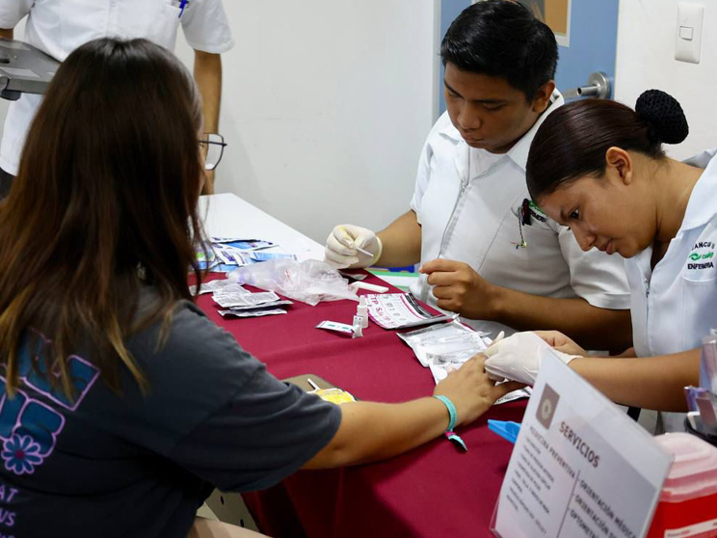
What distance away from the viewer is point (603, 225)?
1379 mm

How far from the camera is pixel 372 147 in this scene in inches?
148

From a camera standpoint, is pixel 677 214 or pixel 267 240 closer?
pixel 677 214

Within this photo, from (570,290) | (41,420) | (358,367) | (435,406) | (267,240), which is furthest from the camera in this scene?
(267,240)

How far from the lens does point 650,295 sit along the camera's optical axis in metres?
1.45

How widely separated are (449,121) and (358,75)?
1644 mm

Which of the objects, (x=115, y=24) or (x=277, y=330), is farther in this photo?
(x=115, y=24)

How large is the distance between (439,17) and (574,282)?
2.05 metres

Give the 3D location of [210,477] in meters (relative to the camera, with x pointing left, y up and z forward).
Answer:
(0.18, -0.25, 1.01)

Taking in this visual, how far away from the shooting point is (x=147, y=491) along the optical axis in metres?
1.03

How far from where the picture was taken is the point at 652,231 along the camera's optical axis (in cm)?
141

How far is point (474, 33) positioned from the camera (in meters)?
1.67

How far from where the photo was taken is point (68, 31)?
8.36 ft

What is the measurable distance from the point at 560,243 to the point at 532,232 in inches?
2.6

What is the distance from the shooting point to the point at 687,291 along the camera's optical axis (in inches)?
53.0

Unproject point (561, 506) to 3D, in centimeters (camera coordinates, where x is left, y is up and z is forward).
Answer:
(-23, -27, 93)

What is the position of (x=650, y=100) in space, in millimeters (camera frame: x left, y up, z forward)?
(-475, 273, 1354)

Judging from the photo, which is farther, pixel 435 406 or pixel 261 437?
pixel 435 406

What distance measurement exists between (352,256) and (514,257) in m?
0.41

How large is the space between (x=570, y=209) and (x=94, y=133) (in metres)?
0.78

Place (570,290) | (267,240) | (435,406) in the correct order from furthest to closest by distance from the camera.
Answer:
(267,240), (570,290), (435,406)

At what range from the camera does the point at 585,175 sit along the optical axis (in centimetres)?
135

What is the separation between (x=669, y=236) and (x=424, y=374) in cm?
49
